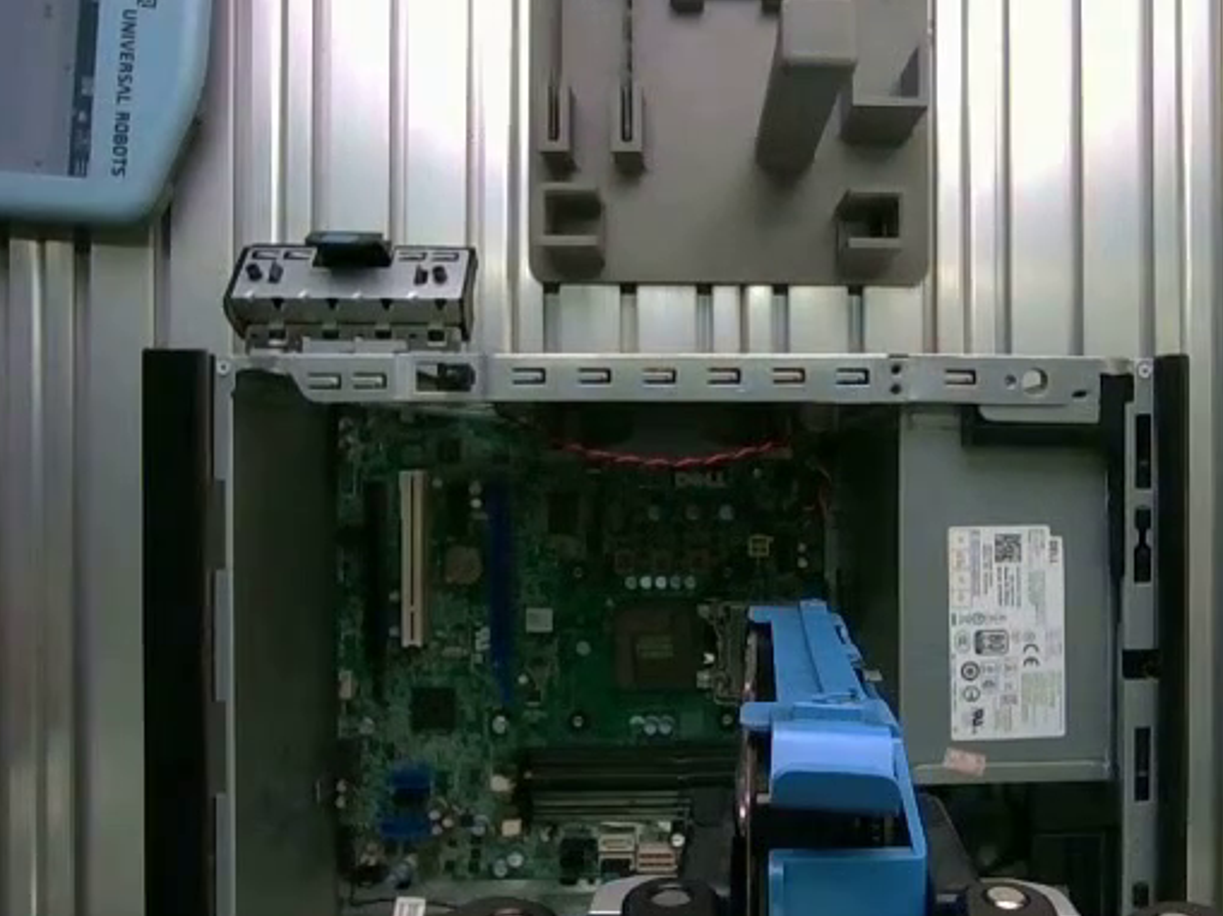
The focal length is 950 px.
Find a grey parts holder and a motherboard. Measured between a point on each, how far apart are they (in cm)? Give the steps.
Grey parts holder: at (731, 25), depth ≈ 49.0 cm
Motherboard: at (549, 590), depth ≈ 47.6 cm
Offset in the image plane ≈ 30.4 cm
Depth offset = 49.0 − 47.6 = 1.4 cm
Total distance = √(offset in the image plane² + depth offset²) = √(30.4² + 1.4²) = 30.4 cm
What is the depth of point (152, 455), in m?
0.31
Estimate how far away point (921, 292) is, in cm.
50.5
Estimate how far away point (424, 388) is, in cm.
32.0
